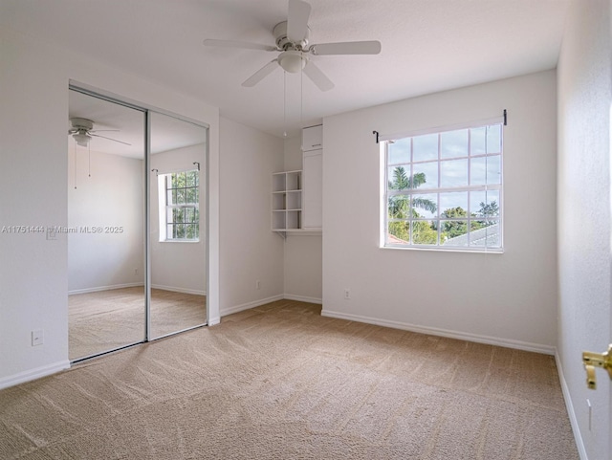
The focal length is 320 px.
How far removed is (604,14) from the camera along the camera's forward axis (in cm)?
124

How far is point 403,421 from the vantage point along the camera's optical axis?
79.4 inches

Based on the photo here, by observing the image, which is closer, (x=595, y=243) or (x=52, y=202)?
(x=595, y=243)

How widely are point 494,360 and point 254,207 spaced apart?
11.8ft

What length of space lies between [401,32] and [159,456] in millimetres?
3175

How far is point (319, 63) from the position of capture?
2.96m

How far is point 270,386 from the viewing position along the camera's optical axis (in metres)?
2.44

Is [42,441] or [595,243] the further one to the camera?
[42,441]

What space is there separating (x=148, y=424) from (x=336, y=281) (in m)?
2.80

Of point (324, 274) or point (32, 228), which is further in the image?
point (324, 274)

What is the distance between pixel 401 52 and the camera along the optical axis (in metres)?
2.75

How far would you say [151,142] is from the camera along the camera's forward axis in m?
3.49

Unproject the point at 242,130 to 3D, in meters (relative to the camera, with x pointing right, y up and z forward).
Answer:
(-0.94, 1.47, 4.80)

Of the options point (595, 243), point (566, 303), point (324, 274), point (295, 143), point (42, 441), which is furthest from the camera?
point (295, 143)

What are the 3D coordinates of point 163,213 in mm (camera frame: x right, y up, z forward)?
(-1589, 181, 3609)

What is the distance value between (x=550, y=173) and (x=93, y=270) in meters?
4.46

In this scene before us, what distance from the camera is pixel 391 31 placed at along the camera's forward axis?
2463 mm

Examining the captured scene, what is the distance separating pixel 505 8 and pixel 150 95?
3.18 metres

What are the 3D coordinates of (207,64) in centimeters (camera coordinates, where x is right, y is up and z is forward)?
(-89, 151, 296)

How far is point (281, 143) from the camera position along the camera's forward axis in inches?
219

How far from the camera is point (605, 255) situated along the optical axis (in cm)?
125

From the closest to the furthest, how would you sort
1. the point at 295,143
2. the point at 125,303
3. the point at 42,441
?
the point at 42,441 < the point at 125,303 < the point at 295,143

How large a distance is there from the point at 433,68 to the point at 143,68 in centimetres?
271
